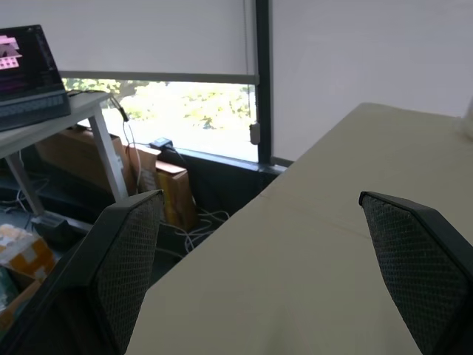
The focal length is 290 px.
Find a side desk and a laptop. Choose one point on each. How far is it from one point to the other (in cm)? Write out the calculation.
Side desk: at (82, 111), depth ≈ 92.2 cm
Laptop: at (26, 70), depth ≈ 83.8 cm
Difference in the image plane ≈ 15.6 cm
Depth difference = 92.2 - 83.8 = 8.4 cm
Distance = √(difference in the image plane² + depth difference²) = √(15.6² + 8.4²) = 17.7 cm
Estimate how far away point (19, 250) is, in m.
1.061
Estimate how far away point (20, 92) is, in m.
0.840
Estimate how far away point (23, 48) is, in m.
0.826
